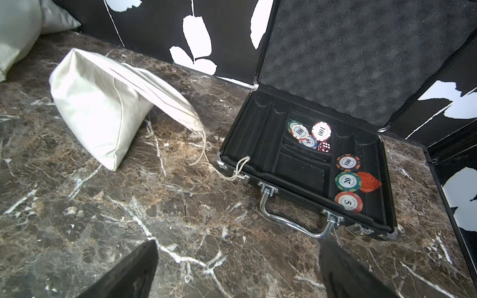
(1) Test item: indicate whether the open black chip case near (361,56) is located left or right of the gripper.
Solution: right
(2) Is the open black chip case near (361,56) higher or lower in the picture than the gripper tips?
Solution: higher
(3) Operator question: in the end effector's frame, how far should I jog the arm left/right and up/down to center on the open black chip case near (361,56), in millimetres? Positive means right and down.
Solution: (222, -99)
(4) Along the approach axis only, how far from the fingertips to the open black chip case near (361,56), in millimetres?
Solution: 279
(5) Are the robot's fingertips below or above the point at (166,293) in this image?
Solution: above
